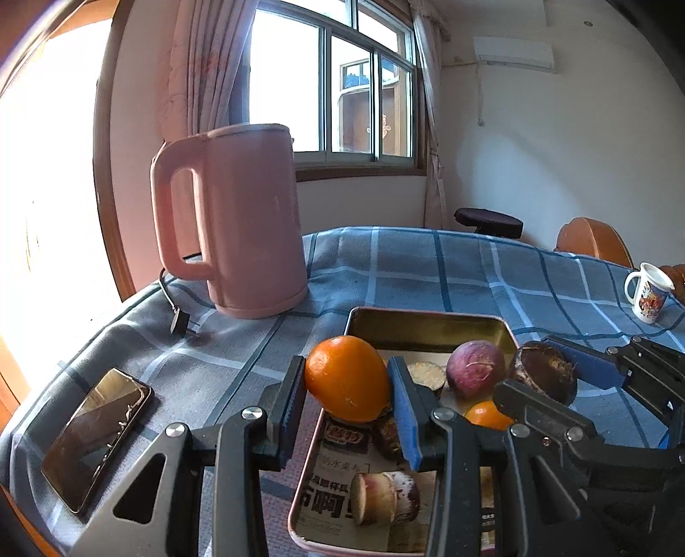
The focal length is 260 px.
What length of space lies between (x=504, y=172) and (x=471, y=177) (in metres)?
0.360

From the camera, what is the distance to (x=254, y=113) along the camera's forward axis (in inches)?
37.46

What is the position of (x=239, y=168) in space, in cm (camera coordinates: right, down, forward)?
(-11.1, -13.4, 24.0)

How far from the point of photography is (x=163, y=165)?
19.8cm

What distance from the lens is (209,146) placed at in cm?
21.8

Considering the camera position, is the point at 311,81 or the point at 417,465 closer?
the point at 417,465

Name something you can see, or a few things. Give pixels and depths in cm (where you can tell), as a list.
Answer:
- metal tray (428,321): 23.7 cm
- blue checked tablecloth (407,266): 38.8 cm
- pink kettle (240,223): 26.7 cm
- purple round fruit (475,369): 17.0 cm
- printed mug (649,296)
- phone (96,437)

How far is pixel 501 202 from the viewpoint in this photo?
2.123m

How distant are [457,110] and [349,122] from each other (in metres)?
1.385

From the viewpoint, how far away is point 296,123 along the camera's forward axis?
1167 millimetres

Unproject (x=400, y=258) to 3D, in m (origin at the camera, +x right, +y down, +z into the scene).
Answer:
(0.085, -0.056, 0.396)

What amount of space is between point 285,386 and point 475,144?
2771 millimetres

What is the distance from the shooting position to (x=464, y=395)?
17.8 centimetres

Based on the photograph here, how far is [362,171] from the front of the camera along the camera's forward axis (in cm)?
153.0

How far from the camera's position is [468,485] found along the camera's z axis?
0.154ft

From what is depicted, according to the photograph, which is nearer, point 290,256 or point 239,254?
point 239,254

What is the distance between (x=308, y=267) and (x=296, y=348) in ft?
0.610

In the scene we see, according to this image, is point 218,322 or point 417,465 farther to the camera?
point 218,322
